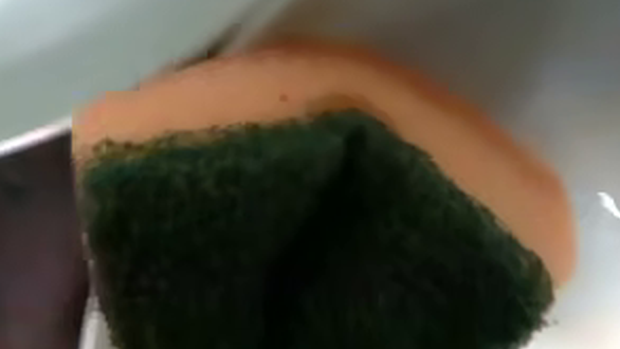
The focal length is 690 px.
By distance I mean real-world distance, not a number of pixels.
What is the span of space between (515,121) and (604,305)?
0.106ft

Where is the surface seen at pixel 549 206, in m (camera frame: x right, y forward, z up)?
(0.032, 0.095, -0.004)

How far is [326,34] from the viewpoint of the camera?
0.085 m

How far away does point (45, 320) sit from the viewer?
0.397 ft

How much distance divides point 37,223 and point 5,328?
0.077 ft

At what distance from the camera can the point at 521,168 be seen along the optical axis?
9.3 cm

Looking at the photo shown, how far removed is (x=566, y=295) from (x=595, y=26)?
40 mm

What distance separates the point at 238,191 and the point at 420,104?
28 mm

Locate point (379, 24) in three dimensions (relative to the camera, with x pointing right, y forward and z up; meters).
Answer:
(0.008, 0.084, 0.018)

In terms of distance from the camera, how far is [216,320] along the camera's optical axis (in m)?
0.069

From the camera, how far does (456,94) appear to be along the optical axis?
0.290 feet

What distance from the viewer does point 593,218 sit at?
97mm

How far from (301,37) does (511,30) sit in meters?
0.025

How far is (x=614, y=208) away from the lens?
96mm

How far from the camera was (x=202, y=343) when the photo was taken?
0.228 ft

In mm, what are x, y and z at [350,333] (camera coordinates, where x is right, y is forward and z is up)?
(4, 74, -17)

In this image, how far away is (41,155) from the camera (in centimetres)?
10.9
